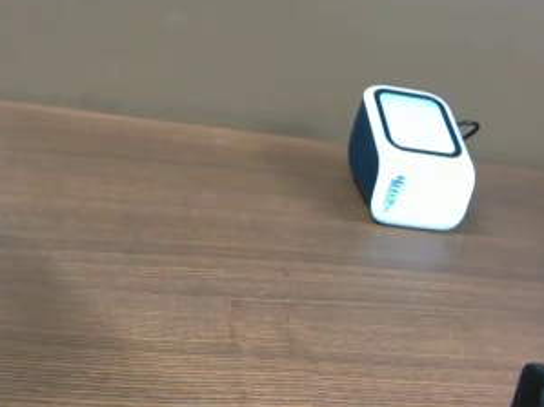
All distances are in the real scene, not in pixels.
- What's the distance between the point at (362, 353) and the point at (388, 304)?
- About 62 mm
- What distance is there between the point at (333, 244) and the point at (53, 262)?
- About 218 mm
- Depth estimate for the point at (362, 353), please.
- About 380 mm
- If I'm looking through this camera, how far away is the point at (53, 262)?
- About 383 mm
